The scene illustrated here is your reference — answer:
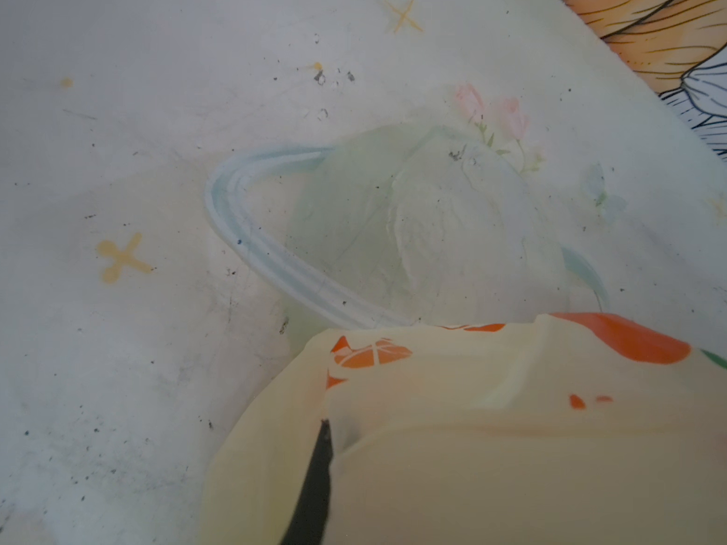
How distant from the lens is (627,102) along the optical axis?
282 millimetres

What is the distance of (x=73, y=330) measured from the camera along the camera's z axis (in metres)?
0.127

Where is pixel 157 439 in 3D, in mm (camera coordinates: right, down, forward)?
(-91, 68, 134)

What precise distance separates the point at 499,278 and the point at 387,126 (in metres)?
0.116

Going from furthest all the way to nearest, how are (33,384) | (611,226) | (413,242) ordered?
1. (611,226)
2. (413,242)
3. (33,384)

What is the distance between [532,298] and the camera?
0.719 feet

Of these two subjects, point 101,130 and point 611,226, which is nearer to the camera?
point 101,130

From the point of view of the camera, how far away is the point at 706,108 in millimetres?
299

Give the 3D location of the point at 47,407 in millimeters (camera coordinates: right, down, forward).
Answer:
(-130, 52, 121)

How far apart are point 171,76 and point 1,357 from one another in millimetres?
140

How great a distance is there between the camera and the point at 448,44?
0.720 feet

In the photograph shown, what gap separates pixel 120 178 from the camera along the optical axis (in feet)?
0.455

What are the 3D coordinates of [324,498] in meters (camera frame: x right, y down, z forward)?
(-0.010, 0.050, 0.076)

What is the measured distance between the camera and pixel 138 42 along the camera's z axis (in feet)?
0.483

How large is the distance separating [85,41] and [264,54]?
8.5 centimetres

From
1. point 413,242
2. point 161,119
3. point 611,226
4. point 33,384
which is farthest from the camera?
point 611,226

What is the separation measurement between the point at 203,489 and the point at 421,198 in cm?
18.1

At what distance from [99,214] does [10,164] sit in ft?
0.129

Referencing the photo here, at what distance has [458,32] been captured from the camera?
224mm

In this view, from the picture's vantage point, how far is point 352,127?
0.185 meters

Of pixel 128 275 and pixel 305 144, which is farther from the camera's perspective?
pixel 305 144

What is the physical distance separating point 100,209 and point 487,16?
0.922 ft
